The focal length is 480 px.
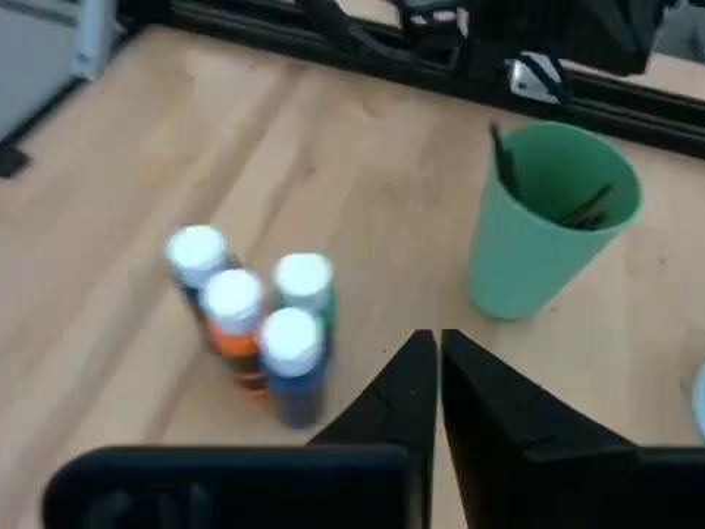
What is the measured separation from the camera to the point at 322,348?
230mm

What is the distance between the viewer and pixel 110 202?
1.279 ft

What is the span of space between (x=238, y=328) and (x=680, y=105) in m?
0.49

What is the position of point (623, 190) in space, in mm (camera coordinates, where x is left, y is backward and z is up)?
(-148, -250, 41)

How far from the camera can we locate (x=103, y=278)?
0.35 metres

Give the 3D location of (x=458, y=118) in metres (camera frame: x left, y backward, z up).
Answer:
(-0.106, -0.466, 0.144)

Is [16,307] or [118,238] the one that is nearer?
[16,307]

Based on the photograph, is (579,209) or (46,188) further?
(46,188)

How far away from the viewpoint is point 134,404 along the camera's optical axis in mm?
299

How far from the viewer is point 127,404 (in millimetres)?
298

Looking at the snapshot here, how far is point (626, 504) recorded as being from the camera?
35 millimetres

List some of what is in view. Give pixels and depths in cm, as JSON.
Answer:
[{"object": "bottles", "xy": [254, 309], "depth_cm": 23.2}]

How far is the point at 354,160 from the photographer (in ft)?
1.40

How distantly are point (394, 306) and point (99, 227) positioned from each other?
23.1 cm

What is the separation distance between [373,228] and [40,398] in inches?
9.70

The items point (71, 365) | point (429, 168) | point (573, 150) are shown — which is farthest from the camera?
point (429, 168)

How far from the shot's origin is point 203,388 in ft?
1.00
